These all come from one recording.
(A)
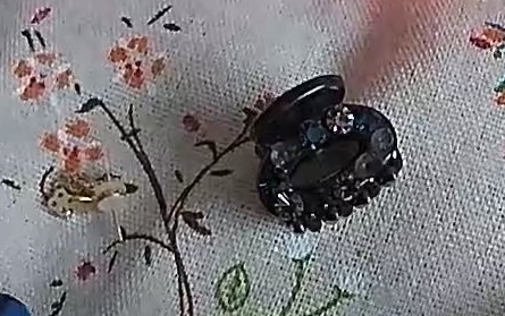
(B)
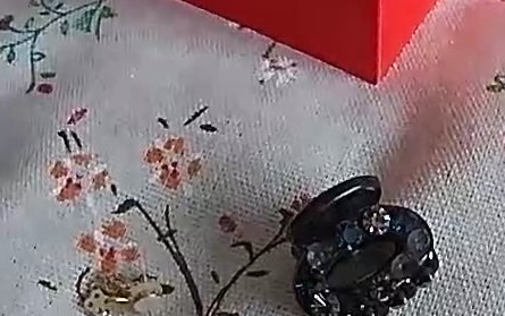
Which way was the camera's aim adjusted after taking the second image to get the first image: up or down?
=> down
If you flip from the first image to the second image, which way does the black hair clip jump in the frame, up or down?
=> down
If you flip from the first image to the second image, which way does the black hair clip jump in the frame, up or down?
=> down
